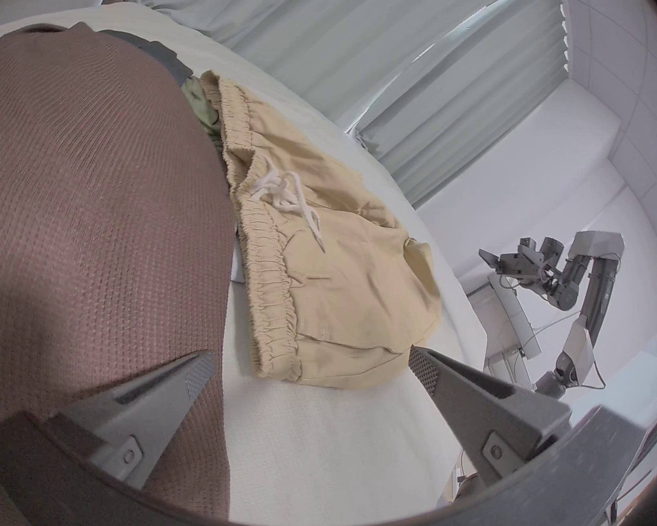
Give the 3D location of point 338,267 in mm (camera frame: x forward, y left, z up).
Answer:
(236, -12, -5)

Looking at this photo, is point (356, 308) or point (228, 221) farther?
point (356, 308)

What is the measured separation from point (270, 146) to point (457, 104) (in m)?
1.837

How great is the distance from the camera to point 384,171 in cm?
135.9

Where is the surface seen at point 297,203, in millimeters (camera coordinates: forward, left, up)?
(197, 30, 58)

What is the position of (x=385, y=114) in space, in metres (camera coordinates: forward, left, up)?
(1.239, -0.422, 1.024)

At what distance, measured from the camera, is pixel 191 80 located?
147 mm

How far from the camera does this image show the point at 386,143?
144.3 centimetres

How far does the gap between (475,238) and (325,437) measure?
2.481 metres

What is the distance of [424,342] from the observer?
0.951 ft

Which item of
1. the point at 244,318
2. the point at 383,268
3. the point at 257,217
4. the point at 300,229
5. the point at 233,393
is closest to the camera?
the point at 233,393

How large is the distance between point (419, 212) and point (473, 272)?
917 millimetres

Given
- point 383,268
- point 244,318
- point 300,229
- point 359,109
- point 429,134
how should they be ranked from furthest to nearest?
1. point 429,134
2. point 359,109
3. point 383,268
4. point 300,229
5. point 244,318

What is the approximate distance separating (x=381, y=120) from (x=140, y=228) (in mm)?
1618

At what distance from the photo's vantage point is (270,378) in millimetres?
118

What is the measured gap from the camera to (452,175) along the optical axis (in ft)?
6.447

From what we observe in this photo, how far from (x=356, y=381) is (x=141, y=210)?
17.3cm

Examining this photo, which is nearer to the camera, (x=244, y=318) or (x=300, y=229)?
(x=244, y=318)

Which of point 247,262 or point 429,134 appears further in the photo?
point 429,134

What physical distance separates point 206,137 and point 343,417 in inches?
10.22

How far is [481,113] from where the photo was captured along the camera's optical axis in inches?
51.87

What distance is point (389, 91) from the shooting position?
3.525ft

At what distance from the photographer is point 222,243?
0.382ft
